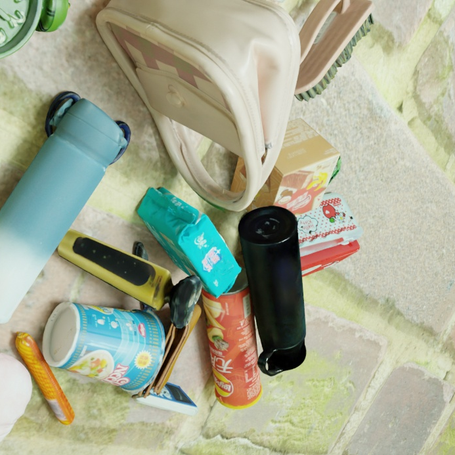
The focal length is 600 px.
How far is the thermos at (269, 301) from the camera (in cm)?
75.4
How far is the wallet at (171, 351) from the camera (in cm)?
74.5
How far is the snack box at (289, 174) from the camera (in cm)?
74.5
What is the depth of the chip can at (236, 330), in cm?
83.7
